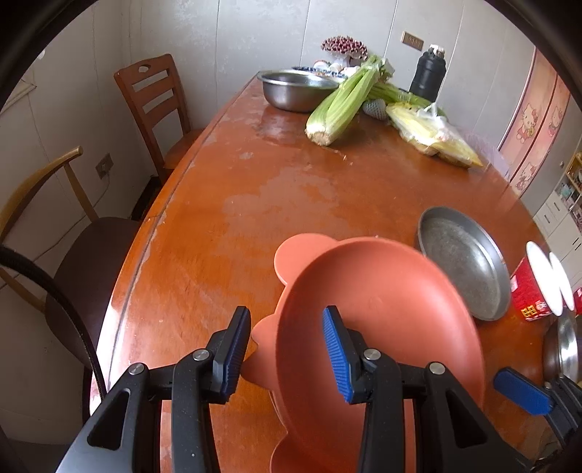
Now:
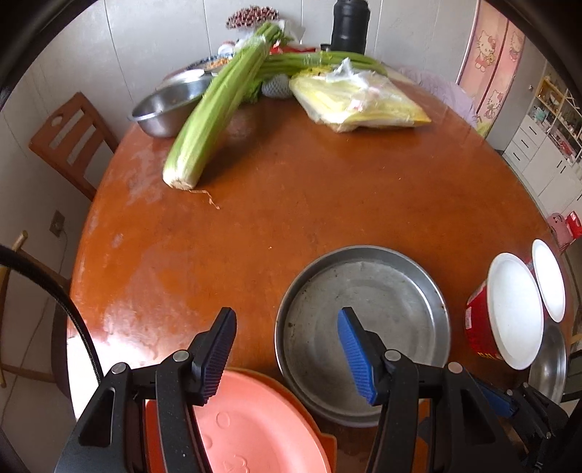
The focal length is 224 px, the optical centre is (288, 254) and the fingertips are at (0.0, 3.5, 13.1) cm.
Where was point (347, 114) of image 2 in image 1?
[433, 140]
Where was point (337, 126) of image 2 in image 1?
[424, 147]
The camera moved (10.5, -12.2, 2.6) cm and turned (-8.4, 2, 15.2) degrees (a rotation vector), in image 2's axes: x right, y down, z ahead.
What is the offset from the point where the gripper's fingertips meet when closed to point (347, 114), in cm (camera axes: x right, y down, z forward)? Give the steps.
Match in image 1: (433, 140)
Lens distortion: too large to triangulate
Depth ≈ 24.3 cm
Right of the camera ≈ 7.6 cm
Down from the camera ≈ -18.3 cm
Offset = (right, down, depth) - fingertips = (7.6, -18.3, 24.3) - (0.0, 3.5, 13.1) = (7.6, -21.8, 11.2) cm
Is that point where the fingertips would close? no
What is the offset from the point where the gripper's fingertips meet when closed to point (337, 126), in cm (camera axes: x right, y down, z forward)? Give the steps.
Match in image 1: (424, 147)
Lens distortion: too large to triangulate
Depth ≈ 26.7 cm
Right of the camera ≈ 6.6 cm
Down from the camera ≈ -17.7 cm
Offset = (right, down, depth) - fingertips = (6.6, -17.7, 26.7) - (0.0, 3.5, 13.1) = (6.6, -21.2, 13.6) cm
Is that point where the fingertips would close? no
